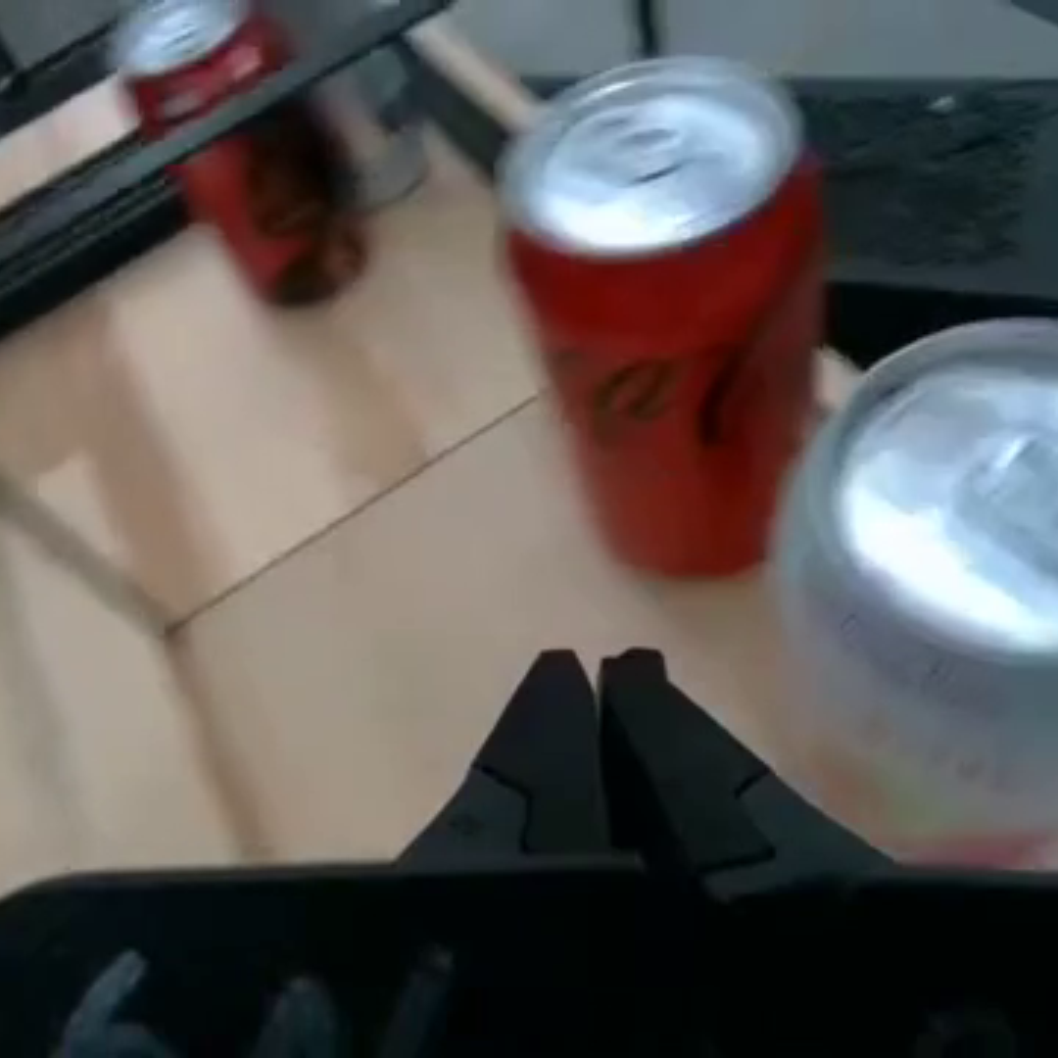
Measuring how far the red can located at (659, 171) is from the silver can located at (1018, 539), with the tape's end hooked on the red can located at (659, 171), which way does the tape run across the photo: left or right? right
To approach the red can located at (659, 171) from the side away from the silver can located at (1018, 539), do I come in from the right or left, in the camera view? left
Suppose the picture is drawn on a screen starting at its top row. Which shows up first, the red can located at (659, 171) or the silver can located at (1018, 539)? the red can
